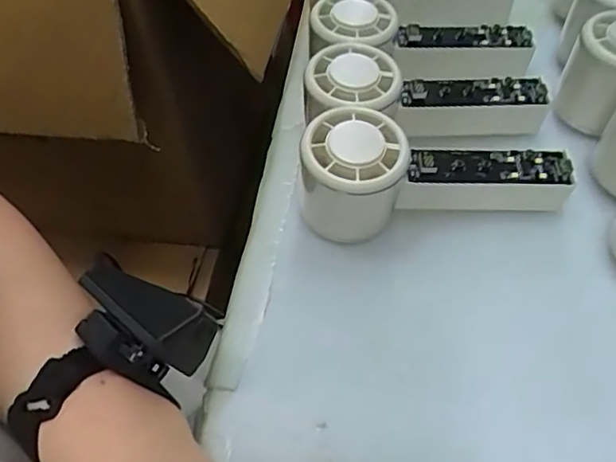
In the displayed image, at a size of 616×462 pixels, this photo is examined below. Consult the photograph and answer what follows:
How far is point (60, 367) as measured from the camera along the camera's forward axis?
25.9 centimetres

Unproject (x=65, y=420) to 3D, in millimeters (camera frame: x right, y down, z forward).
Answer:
(-100, 78, 244)

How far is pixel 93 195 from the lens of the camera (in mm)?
807

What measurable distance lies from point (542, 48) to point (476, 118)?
8.0cm

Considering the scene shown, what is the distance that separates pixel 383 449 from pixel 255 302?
0.335ft

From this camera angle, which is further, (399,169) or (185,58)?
(185,58)

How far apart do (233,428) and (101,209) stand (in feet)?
1.969

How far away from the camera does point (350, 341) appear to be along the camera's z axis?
30.1cm

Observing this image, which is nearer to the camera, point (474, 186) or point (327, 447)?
point (327, 447)

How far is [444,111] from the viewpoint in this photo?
0.359 meters

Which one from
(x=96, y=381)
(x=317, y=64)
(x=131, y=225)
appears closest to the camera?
(x=96, y=381)

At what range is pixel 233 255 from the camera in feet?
2.592

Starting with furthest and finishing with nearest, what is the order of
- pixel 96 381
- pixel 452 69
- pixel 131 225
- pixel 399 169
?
pixel 131 225 > pixel 452 69 > pixel 399 169 > pixel 96 381

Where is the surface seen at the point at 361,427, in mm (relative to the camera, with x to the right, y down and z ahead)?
(25, 93, 281)

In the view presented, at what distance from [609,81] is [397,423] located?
0.240 meters

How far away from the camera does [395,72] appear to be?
34.4cm

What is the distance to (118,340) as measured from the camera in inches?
10.01

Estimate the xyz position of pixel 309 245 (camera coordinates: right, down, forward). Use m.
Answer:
(0.001, 0.009, 0.343)

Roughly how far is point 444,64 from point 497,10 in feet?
0.277

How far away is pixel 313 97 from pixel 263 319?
13.0 centimetres

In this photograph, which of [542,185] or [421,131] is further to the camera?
[421,131]

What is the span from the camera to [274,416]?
0.938 feet

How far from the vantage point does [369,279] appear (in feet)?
1.049
